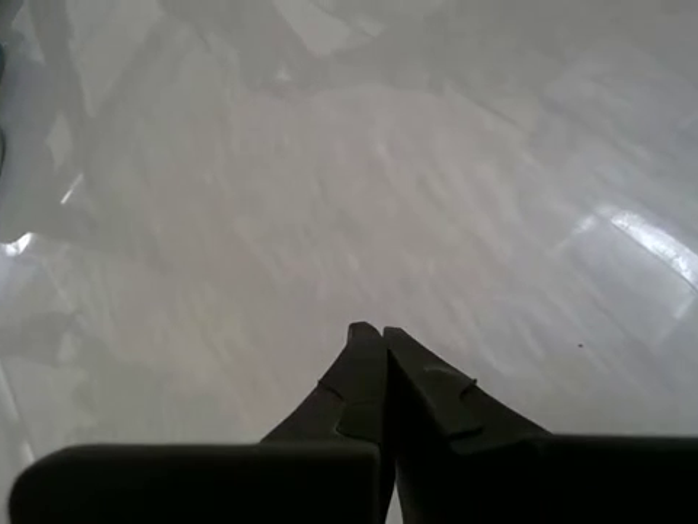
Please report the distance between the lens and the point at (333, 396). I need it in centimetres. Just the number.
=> 7.0
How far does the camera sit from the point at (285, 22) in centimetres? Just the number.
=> 22.2
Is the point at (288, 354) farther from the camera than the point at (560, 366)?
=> Yep.
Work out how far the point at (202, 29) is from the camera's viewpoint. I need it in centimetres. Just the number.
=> 25.1
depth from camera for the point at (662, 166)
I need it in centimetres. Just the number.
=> 13.7
